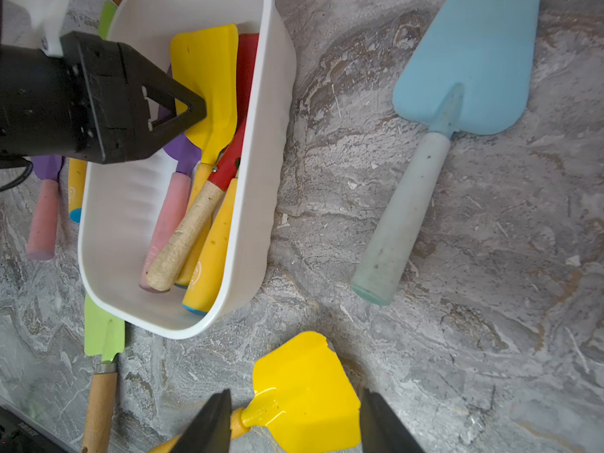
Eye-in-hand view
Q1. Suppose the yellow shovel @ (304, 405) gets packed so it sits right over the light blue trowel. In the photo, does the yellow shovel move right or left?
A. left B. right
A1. B

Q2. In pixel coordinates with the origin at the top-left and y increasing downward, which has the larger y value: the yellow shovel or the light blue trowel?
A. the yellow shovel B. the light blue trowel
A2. A

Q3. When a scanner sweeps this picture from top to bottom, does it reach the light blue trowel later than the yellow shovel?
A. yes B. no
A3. B

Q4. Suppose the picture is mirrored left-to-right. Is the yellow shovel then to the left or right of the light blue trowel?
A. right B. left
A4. A

